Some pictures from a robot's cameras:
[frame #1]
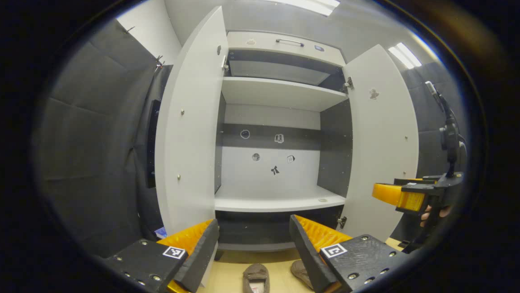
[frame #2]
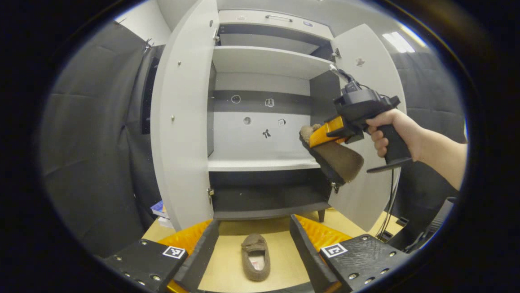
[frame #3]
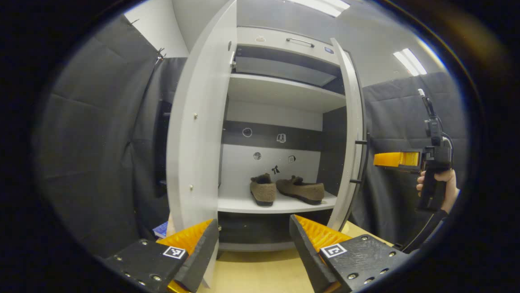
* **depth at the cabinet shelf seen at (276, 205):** 17.7 inches
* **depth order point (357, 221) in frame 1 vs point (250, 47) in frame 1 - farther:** point (250, 47) in frame 1
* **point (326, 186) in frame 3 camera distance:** 24.2 inches
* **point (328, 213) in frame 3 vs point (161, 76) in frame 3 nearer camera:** point (328, 213) in frame 3
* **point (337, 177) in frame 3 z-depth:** 22.3 inches
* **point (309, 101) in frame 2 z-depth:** 27.4 inches
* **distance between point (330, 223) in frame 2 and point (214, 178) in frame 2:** 23.5 inches
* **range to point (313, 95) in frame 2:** 25.7 inches
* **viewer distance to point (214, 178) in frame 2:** 25.9 inches
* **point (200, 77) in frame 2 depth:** 10.9 inches
